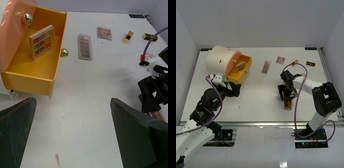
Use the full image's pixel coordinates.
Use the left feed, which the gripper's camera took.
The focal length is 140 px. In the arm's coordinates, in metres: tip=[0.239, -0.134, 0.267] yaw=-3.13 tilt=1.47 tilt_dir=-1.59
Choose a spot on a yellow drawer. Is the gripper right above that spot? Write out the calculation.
Yellow drawer: pixel (38, 66)
Going straight down, the gripper lands at: (50, 143)
Gap right in the picture ≈ -0.058 m
Gap up in the picture ≈ 0.162 m
Picture right, in the arm's axes = (cos(yaw), sin(yaw)) = (cos(-3.13), sin(-3.13)) = (-1.000, -0.012)
Picture up, in the arm's axes = (-sin(yaw), cos(yaw)) = (0.012, -1.000)
Move = gap right · picture right + gap up · picture up = -0.058 · (-1.000, -0.012) + 0.162 · (0.012, -1.000) = (0.060, -0.161) m
Target = tip + move = (0.239, -0.134) + (0.060, -0.161) = (0.299, -0.295) m
Distance to move = √(0.060² + (-0.161)²) = 0.172 m
Lined up (within 0.02 m)? 0.172 ≥ 0.02, so no
